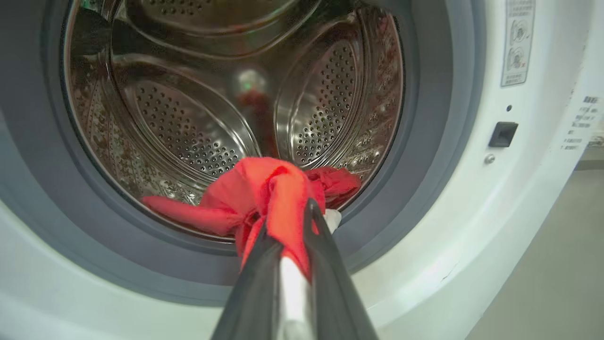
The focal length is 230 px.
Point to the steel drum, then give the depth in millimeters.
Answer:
(188, 123), 484 millimeters

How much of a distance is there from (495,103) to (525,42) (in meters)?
0.04

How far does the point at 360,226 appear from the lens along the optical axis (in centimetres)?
24.5

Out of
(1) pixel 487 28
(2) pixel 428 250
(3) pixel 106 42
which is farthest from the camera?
(3) pixel 106 42

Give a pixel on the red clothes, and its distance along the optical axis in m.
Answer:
(264, 184), 0.099 m

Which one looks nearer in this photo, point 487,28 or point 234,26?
point 487,28

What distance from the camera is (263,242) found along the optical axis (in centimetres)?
7.8

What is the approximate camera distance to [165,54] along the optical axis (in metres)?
0.41

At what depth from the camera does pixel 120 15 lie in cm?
37.0

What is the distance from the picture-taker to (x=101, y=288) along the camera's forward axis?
0.18 metres

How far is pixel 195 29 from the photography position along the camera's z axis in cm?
40.4

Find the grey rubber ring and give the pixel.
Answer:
(424, 142)

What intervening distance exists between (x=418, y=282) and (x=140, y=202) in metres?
0.32

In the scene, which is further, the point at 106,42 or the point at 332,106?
the point at 332,106

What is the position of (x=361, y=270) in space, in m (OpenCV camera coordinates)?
(0.061, 0.091, 0.235)

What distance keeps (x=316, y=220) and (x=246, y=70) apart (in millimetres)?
448

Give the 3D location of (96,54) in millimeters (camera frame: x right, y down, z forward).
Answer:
(-349, -217, 367)

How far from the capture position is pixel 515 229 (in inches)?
8.93

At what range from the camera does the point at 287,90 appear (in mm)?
479

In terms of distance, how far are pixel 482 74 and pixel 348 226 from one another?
179 millimetres
